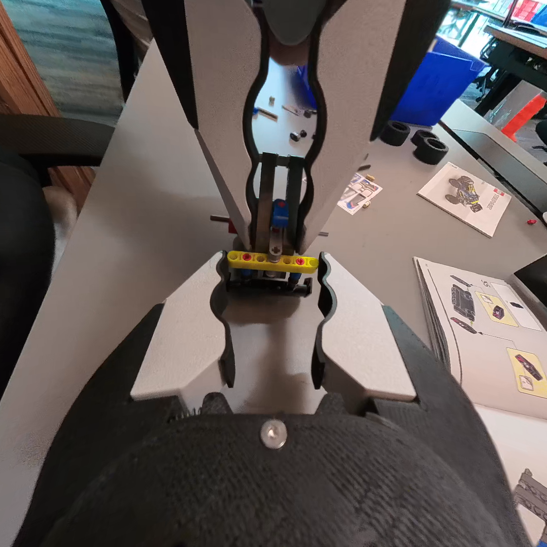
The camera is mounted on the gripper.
How far are point [229, 181] and the table located at [153, 183] from each other, in millimetres?
Close to 184mm.
Judging by depth only, is point [78, 186] nearer to the viewer than the table located at [153, 183]? Write 1 for yes and 0 for no.
0
Farther one, point [229, 181] or point [34, 116]?
Point [34, 116] is further.
camera to point [19, 454] distance pls
Answer in millimetres.
Roughly 117mm.
Range to point [503, 339], in millimetres?
Point [503, 339] sits about 190mm away.
